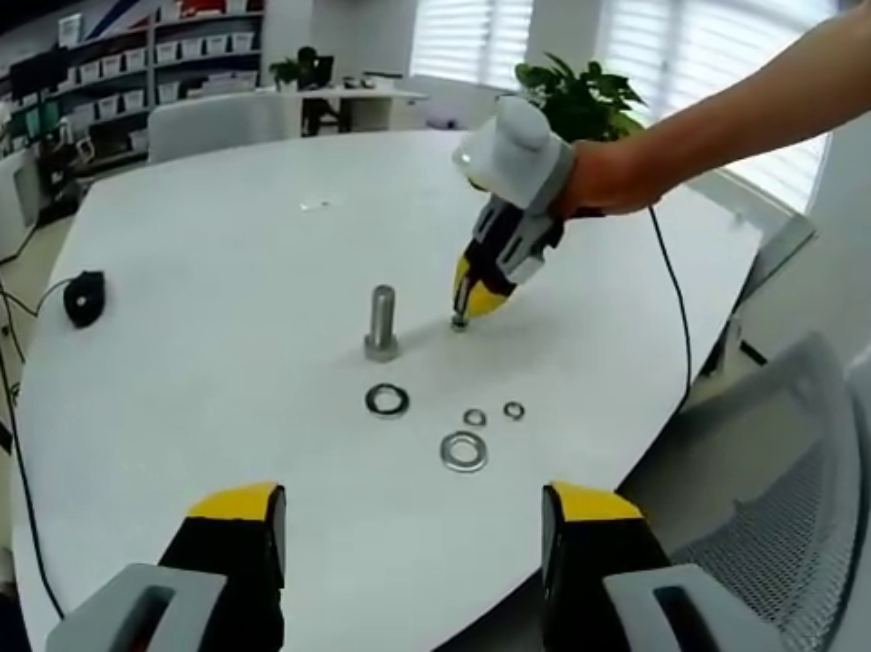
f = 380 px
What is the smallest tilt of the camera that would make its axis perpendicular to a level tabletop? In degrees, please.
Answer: 52°
